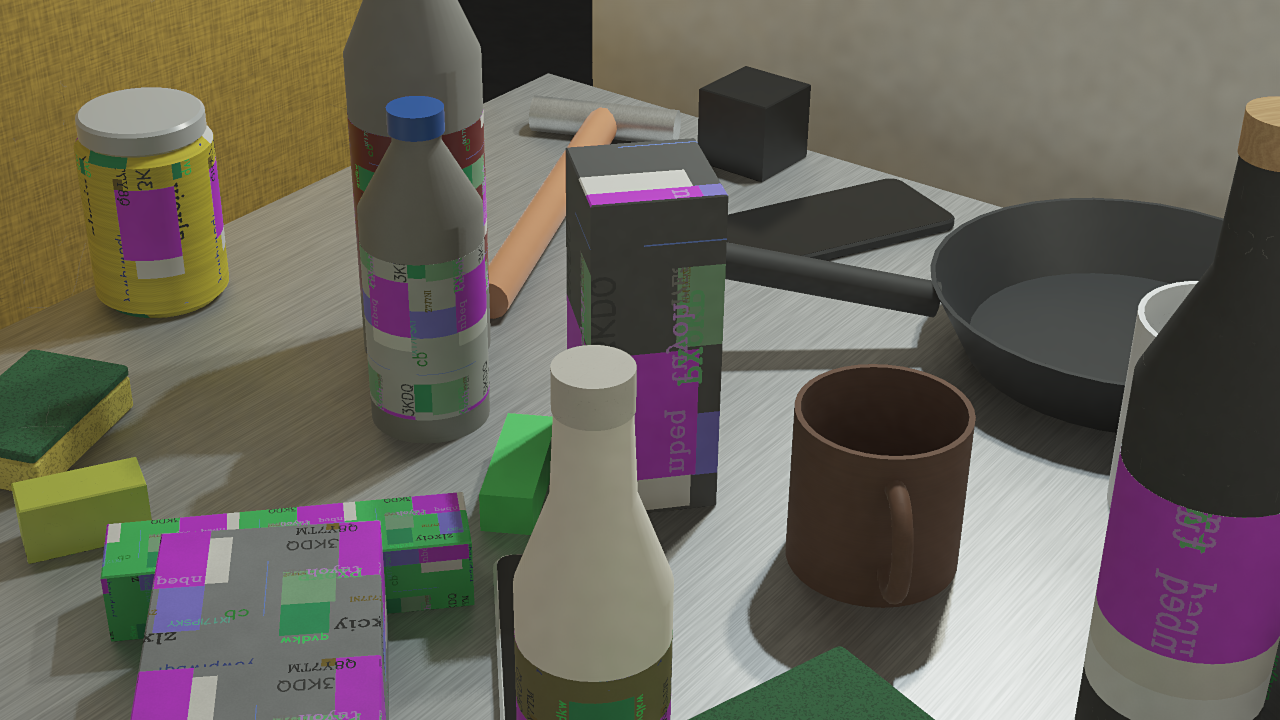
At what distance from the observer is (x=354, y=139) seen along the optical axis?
102.9cm

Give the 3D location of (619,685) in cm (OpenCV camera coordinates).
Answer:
(-0.8, 11.9, 67.9)

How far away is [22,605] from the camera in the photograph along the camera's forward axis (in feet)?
2.93

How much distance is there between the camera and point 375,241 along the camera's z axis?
38.09 inches

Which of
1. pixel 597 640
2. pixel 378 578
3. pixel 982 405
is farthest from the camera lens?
pixel 982 405

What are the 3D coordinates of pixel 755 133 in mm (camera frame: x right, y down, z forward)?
(81, -160, 1305)

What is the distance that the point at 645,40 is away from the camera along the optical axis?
151.7 centimetres

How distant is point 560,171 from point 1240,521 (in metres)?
0.66

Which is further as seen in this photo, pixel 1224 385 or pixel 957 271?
pixel 957 271

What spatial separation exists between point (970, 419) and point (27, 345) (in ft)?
1.87

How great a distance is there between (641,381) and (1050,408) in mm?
262

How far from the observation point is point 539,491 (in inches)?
37.75

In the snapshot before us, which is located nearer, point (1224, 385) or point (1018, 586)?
point (1224, 385)

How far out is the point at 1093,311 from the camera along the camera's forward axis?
3.784ft

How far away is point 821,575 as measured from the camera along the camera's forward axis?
904mm

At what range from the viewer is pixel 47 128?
1275mm

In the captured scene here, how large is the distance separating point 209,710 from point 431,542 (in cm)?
16.7
